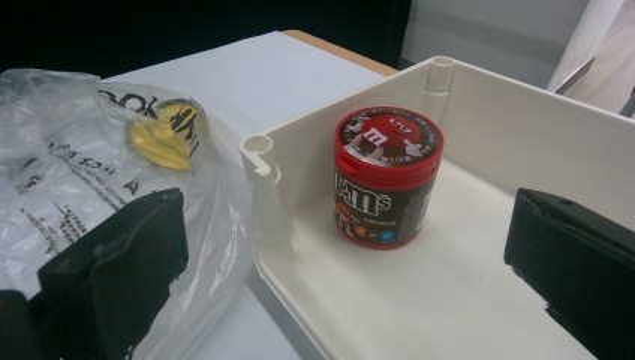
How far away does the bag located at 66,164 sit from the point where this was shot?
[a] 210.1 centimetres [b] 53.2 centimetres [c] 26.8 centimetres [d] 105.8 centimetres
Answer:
c
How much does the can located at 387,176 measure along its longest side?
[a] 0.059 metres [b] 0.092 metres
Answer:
b
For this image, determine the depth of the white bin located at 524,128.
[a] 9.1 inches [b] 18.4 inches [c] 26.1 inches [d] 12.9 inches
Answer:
a
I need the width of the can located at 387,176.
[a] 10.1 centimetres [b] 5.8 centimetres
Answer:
b
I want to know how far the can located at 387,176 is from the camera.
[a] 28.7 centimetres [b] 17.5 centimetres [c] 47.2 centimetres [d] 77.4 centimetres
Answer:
b
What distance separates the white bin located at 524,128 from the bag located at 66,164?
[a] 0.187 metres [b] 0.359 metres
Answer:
b
